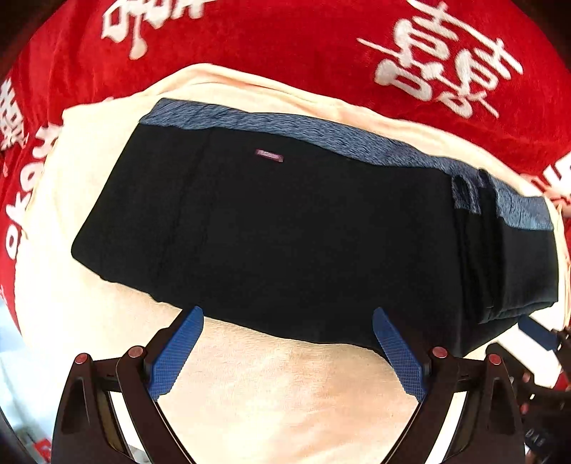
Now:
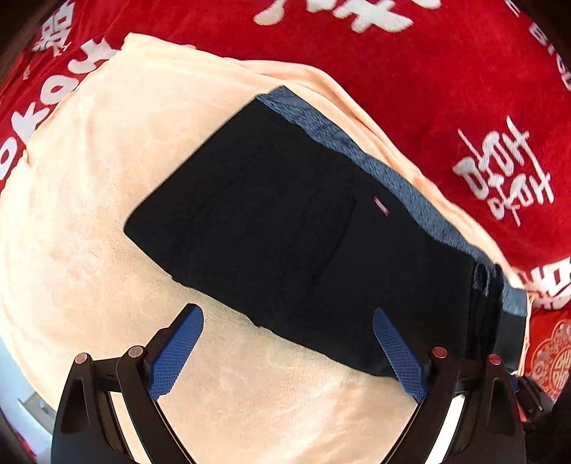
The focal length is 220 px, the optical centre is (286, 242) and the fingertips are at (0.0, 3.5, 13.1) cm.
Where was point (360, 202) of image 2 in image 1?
[238, 161]
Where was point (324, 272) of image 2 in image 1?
[206, 240]
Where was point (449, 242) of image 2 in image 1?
[396, 161]
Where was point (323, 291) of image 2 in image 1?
[214, 258]
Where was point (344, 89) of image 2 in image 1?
[226, 67]
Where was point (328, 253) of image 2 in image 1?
[207, 222]
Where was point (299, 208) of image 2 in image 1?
[176, 193]
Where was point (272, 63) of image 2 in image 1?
[164, 80]
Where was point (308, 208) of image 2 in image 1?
[187, 191]
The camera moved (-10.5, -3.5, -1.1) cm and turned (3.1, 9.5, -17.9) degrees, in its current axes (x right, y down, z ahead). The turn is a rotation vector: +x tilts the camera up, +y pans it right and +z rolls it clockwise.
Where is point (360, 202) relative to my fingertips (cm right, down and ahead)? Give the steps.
In image 1: (238, 161)
Lens distortion: small
Without the rotation = (238, 161) rotated by (-3.1, -9.5, 17.9) degrees = (227, 154)
Parallax in x = 227 - 360 = -133 px
Pixels from centre = 227 - 286 = -59 px
Depth = (focal length * move right - pixels from centre * move ahead) / parallax = (220 * (-10.5) - (-59) * (-1.1)) / (-133) = (-2310 - 64.9) / (-133) = -2374.9 / (-133) = 17.9 cm
Right of the camera: about 6.4 cm
Down from the camera: about -3.4 cm
Offset = (right, down, depth) - fingertips = (6.4, -3.4, 17.9) - (0.0, 3.5, 13.1) = (6.4, -6.9, 4.8) cm
If I closed now, would that point be between the fingertips? no
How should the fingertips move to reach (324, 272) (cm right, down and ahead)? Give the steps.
In image 1: (206, 240)
Lens distortion: small
Without the rotation = (206, 240) rotated by (-3.1, -9.5, 17.9) degrees = (166, 220)
Parallax in x = 166 - 324 = -158 px
Pixels from centre = 166 - 286 = -120 px
Depth = (focal length * move right - pixels from centre * move ahead) / parallax = (220 * (-10.5) - (-120) * (-1.1)) / (-158) = (-2310 - 132) / (-158) = -2442 / (-158) = 15.5 cm
Right of the camera = (x - centre x) * depth / focal length = (324 - 286) * 15.5 / 220 = 2.7 cm
Down from the camera = (y - centre y) * depth / focal length = (272 - 242) * 15.5 / 220 = 2.1 cm
Offset = (right, down, depth) - fingertips = (2.7, 2.1, 15.5) - (0.0, 3.5, 13.1) = (2.7, -1.4, 2.4) cm
If I closed now, would that point be between the fingertips? no
